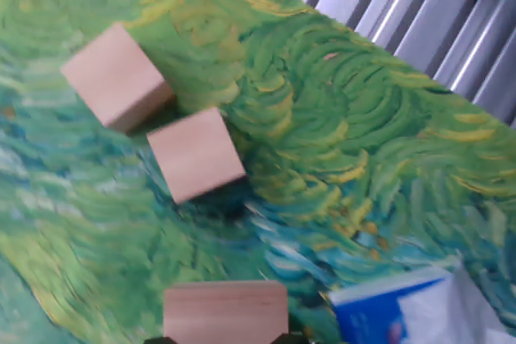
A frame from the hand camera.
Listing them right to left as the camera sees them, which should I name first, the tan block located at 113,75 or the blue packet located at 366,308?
the blue packet
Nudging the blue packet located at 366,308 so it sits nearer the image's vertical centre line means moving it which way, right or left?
left
